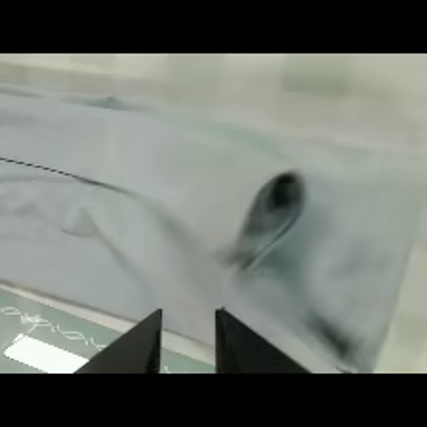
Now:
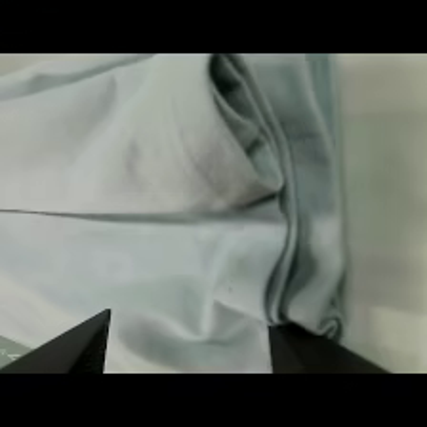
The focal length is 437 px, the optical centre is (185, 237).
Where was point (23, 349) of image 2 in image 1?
[67, 312]
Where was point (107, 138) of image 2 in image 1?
[260, 157]
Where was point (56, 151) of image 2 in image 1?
[208, 156]
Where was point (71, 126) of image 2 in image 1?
[232, 143]
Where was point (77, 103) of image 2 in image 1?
[245, 131]
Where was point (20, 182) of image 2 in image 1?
[157, 170]
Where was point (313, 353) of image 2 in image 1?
on the gripper
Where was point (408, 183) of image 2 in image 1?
out of view
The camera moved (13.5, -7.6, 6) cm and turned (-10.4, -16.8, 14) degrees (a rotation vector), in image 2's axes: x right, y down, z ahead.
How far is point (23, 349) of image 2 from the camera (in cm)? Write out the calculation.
Same point in image 1: (67, 312)
Lens distortion: small
Corrected for the turn = (67, 312) rotated by (10.4, 16.8, -14) degrees = (209, 241)
Shift in x = 209 − 23 = 186 px
Pixels from centre = 209 − 185 = 24 px
Depth = (focal length × move right − pixels from centre × move ahead) / shift = (437 × 13.5 − 24 × 6) / 186 = (5899.5 − 144) / 186 = 5755.5 / 186 = 30.9 cm
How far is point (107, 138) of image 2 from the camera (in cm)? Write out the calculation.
Same point in image 1: (260, 157)
Lens distortion: small
Corrected for the turn = (260, 157) rotated by (10.4, 16.8, -14) degrees = (374, 23)
Shift in x = 374 − 107 = 267 px
Pixels from centre = 374 − 185 = 189 px
Depth = (focal length × move right − pixels from centre × move ahead) / shift = (437 × 13.5 − 189 × 6) / 267 = (5899.5 − 1134) / 267 = 4765.5 / 267 = 17.8 cm
